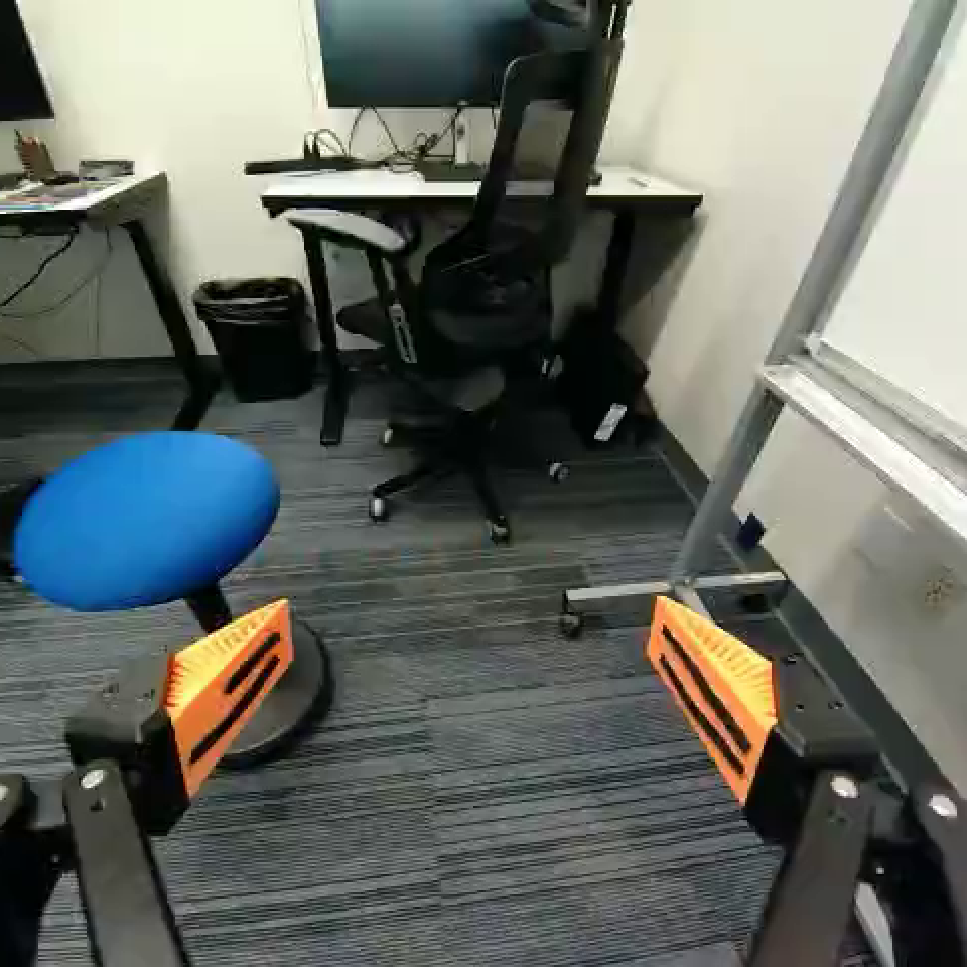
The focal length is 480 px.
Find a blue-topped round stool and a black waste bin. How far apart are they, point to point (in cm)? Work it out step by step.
Blue-topped round stool: at (144, 522), depth ≈ 59.0 cm
Black waste bin: at (254, 317), depth ≈ 174.5 cm
Gap in the image plane ≈ 79.4 cm
Depth gap = 174.5 - 59.0 = 115.5 cm
Straight-line distance = √(gap in the image plane² + depth gap²) = √(79.4² + 115.5²) = 140.2 cm
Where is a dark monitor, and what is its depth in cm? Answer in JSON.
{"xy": [389, 51], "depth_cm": 132.2}
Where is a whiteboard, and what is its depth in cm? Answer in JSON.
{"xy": [961, 301], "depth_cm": 50.9}
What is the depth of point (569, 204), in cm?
96.6
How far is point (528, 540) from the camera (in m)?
1.392
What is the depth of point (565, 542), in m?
1.388
